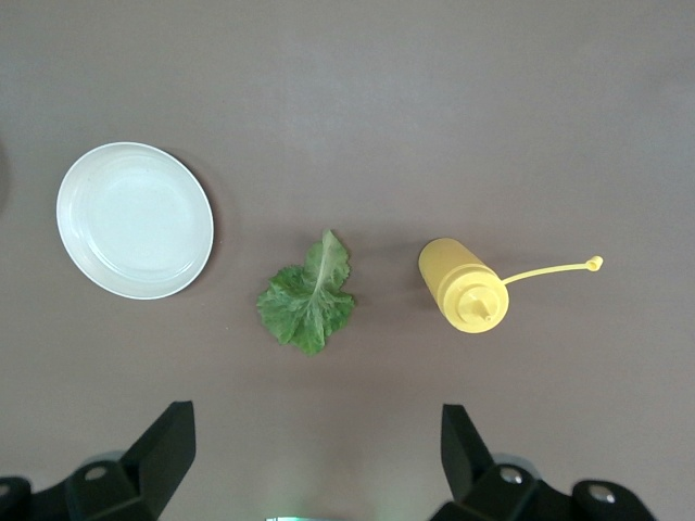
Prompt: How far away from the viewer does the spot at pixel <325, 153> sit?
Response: 20.4in

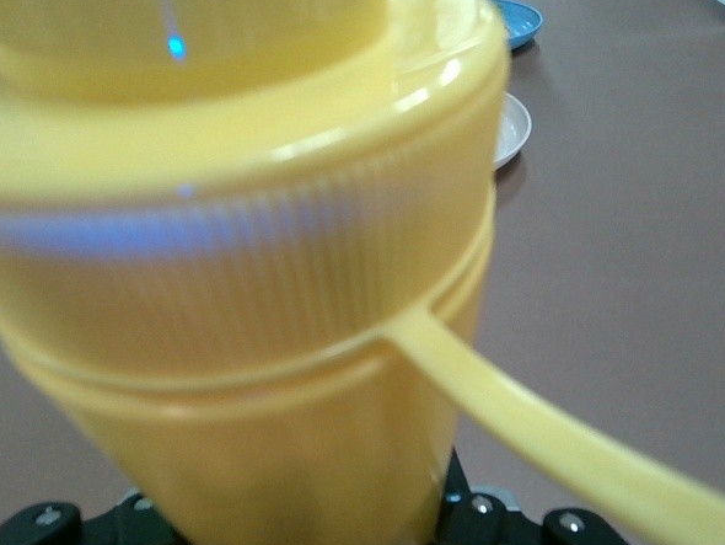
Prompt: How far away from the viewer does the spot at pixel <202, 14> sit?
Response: 5.8in

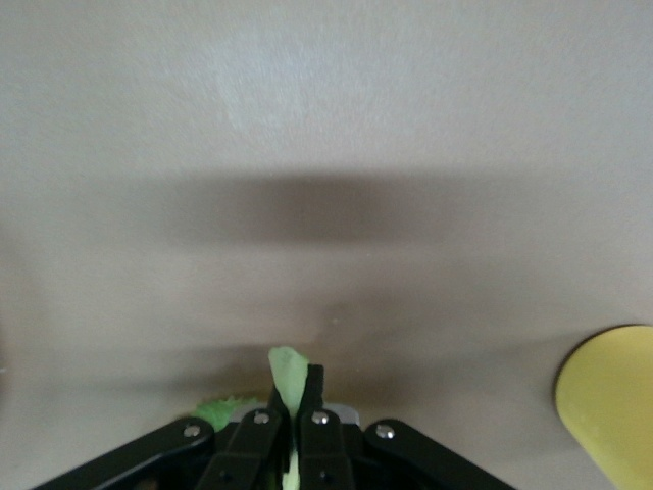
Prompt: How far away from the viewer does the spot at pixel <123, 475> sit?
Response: 3.6in

